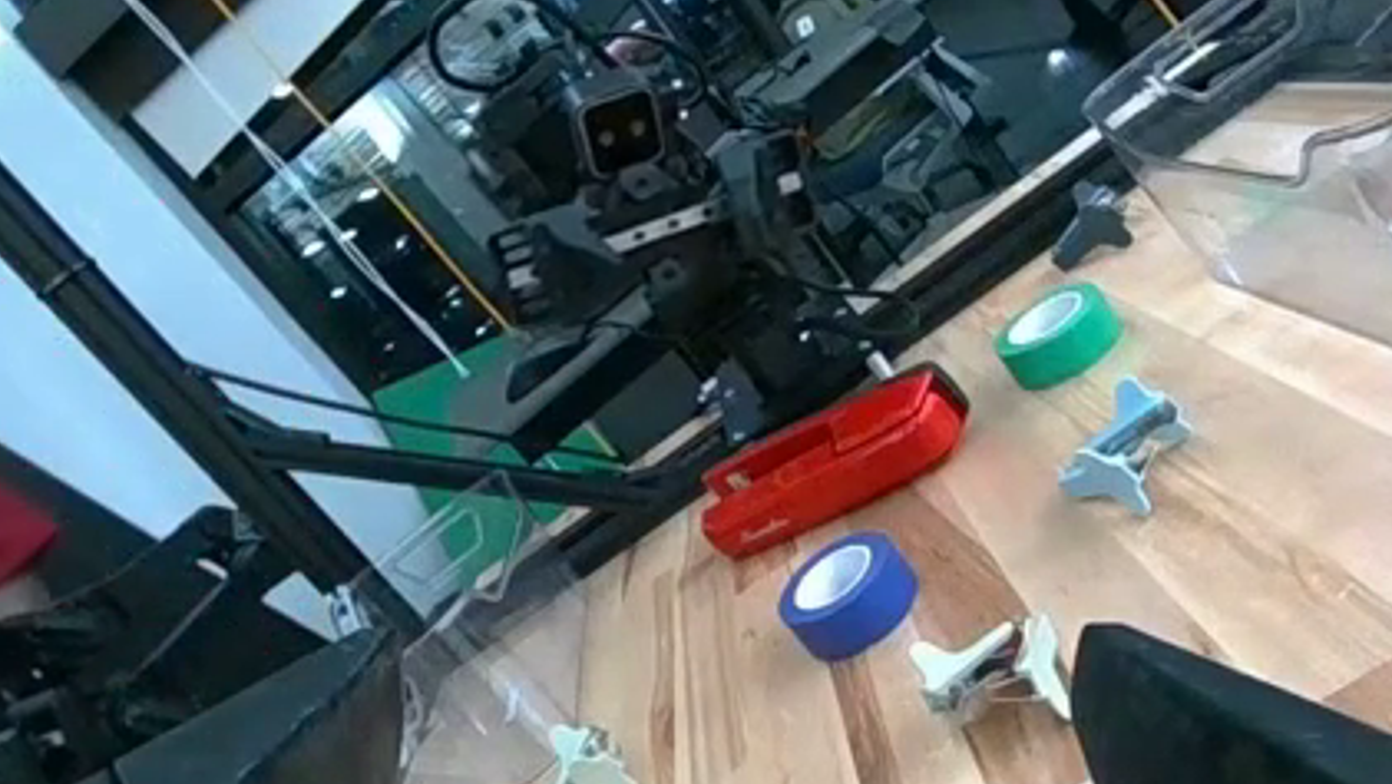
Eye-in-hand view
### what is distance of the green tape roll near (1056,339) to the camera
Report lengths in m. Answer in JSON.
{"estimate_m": 0.551}

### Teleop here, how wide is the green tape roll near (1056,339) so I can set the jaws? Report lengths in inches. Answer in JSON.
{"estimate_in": 2.3}

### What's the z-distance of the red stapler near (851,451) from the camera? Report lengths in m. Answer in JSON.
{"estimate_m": 0.592}

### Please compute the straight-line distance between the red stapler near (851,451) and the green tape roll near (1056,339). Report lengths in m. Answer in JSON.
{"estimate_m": 0.120}

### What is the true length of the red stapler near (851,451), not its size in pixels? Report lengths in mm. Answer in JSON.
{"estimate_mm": 170}

